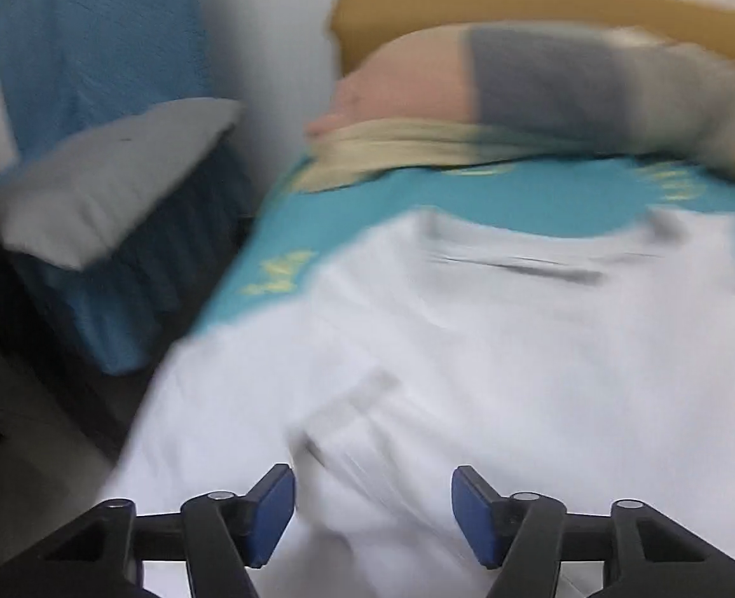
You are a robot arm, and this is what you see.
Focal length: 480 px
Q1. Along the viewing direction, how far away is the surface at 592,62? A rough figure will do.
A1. 37 centimetres

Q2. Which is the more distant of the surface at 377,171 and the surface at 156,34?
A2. the surface at 156,34

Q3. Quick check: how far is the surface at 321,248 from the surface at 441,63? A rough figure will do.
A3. 20 centimetres

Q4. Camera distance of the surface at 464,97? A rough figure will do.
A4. 38 centimetres

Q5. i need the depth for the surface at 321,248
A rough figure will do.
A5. 34 centimetres

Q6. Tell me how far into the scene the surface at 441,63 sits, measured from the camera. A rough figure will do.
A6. 38 centimetres

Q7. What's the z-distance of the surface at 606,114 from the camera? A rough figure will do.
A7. 38 centimetres

